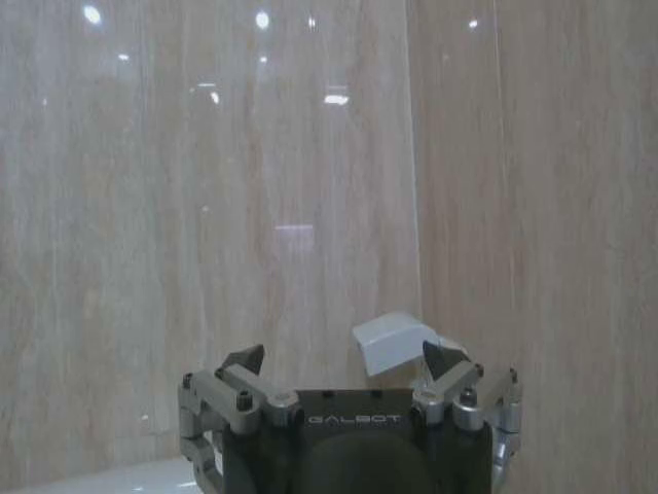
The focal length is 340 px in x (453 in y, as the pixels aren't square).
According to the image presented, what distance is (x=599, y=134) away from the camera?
276 millimetres

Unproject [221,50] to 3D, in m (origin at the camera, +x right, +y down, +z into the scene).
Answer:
(-0.186, -0.258, 0.554)

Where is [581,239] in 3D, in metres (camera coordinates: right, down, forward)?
(0.228, -0.011, 0.299)

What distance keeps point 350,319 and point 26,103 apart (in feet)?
1.852

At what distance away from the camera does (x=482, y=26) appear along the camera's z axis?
1.383ft

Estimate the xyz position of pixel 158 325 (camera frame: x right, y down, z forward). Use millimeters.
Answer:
(-263, 81, 499)

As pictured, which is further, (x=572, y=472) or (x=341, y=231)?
(x=341, y=231)

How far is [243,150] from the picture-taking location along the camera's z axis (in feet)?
1.778

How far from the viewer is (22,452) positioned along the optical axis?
1.497 ft

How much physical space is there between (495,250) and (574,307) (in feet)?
0.397

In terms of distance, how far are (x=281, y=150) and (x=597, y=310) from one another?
445mm

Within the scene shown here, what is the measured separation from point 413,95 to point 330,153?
174 millimetres

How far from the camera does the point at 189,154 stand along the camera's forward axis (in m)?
0.532

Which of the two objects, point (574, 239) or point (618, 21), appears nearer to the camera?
point (618, 21)

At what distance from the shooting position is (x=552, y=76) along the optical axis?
319 millimetres

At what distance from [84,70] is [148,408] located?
0.413m

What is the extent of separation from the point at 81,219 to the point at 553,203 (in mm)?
631

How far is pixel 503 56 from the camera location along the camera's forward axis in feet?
1.265

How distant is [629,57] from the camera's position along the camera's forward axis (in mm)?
250

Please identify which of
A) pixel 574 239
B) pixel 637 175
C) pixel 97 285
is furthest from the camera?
pixel 97 285

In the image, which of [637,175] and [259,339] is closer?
[637,175]

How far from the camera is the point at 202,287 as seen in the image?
1.682ft

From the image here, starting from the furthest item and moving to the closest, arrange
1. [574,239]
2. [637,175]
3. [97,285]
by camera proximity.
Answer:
[97,285], [574,239], [637,175]
